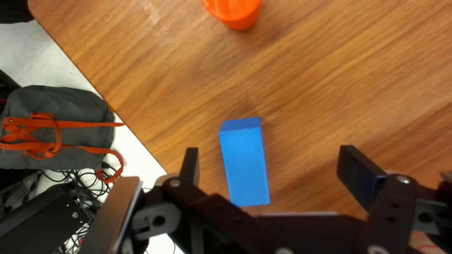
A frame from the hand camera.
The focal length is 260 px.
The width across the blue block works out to 2.9 centimeters.
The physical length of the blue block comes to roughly 6.4 centimeters.
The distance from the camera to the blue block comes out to 17.9 centimeters.
